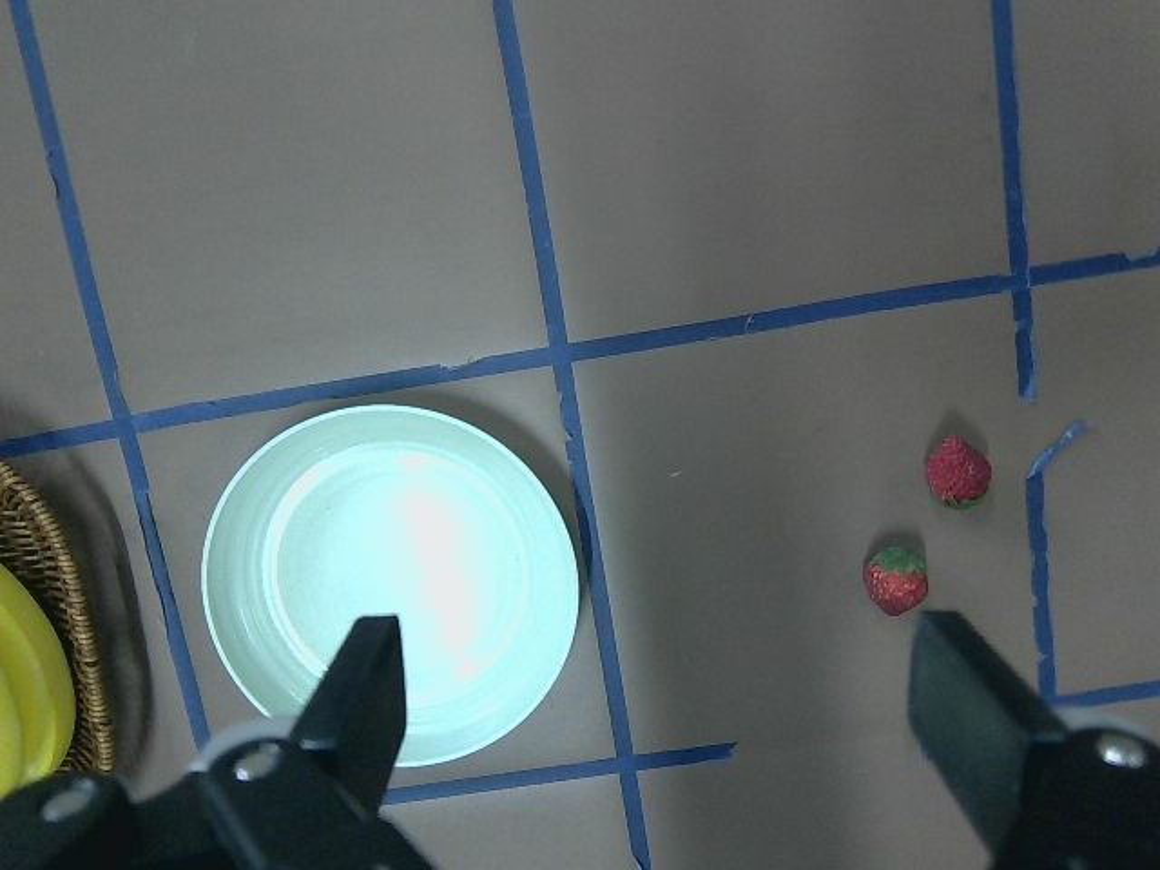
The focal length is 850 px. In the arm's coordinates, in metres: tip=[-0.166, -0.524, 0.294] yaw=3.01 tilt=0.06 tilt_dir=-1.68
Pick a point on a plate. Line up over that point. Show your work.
Plate: pixel (376, 508)
Going straight down, the gripper lands at: (629, 425)
Offset right in the picture ≈ -0.137 m
Offset up in the picture ≈ -0.042 m
Picture right, in the arm's axes = (cos(yaw), sin(yaw)) = (cos(3.01), sin(3.01)) = (-0.991, 0.131)
Picture up, in the arm's axes = (-sin(yaw), cos(yaw)) = (-0.131, -0.991)
Move = offset right * picture right + offset up * picture up = -0.137 * (-0.991, 0.131) + (-0.042) * (-0.131, -0.991) = (0.141, 0.024) m
Target = tip + move = (-0.166, -0.524) + (0.141, 0.024) = (-0.025, -0.500) m
Length of the move = sqrt(0.141^2 + 0.024^2) = 0.143 m
Lined up before moving (within 0.02 m)? 0.143 >= 0.02, so no
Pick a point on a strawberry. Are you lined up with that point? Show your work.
Strawberry: pixel (892, 575)
Going straight down, the gripper lands at: (629, 425)
Offset right in the picture ≈ 0.134 m
Offset up in the picture ≈ -0.077 m
Picture right, in the arm's axes = (cos(yaw), sin(yaw)) = (cos(3.01), sin(3.01)) = (-0.991, 0.131)
Picture up, in the arm's axes = (-sin(yaw), cos(yaw)) = (-0.131, -0.991)
Move = offset right * picture right + offset up * picture up = 0.134 * (-0.991, 0.131) + (-0.077) * (-0.131, -0.991) = (-0.123, 0.094) m
Target = tip + move = (-0.166, -0.524) + (-0.123, 0.094) = (-0.289, -0.430) m
Length of the move = sqrt((-0.123)^2 + 0.094^2) = 0.155 m
Lined up (within 0.02 m)? 0.155 >= 0.02, so no
